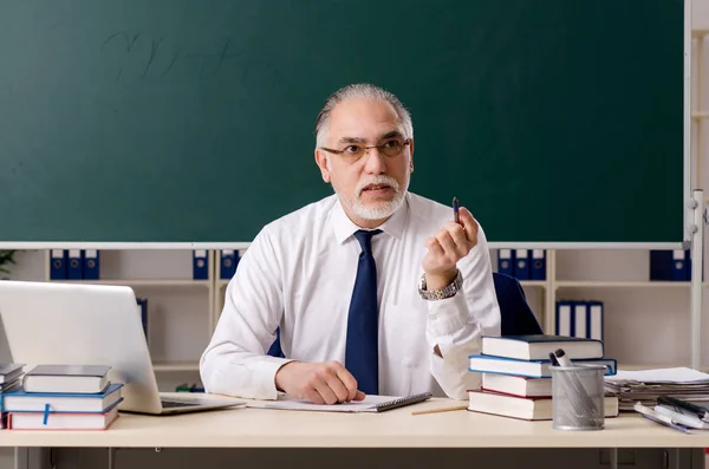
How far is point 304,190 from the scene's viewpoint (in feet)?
11.6

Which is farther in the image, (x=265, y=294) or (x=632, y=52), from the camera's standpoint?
(x=632, y=52)

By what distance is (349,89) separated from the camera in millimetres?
2473

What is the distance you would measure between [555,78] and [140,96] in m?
1.52

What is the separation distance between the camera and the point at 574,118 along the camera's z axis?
3549 mm

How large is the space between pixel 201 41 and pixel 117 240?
2.57 feet

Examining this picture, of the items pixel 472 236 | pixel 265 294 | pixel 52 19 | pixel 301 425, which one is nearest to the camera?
pixel 301 425

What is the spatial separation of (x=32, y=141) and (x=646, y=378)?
246cm

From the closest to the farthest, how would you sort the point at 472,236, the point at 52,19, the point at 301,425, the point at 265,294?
the point at 301,425 → the point at 472,236 → the point at 265,294 → the point at 52,19

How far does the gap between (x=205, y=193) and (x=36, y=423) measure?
2.02 metres

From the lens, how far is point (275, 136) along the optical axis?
11.6 ft

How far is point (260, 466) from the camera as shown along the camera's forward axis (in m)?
1.73

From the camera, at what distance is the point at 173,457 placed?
1.75 m

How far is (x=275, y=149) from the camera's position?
3.53 meters

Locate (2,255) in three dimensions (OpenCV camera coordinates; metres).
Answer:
(-1.99, 0.12, 5.44)

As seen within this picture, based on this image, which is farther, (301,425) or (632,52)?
(632,52)

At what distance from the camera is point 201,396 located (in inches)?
77.7

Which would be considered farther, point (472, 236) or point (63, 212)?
point (63, 212)

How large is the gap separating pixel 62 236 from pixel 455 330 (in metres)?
1.98

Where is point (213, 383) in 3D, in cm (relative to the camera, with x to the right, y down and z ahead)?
(-30, 32, 205)

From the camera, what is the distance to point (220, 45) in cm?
351

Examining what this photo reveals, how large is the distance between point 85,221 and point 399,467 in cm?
212

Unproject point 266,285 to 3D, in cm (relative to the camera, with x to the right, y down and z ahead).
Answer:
(-22, 13, 242)
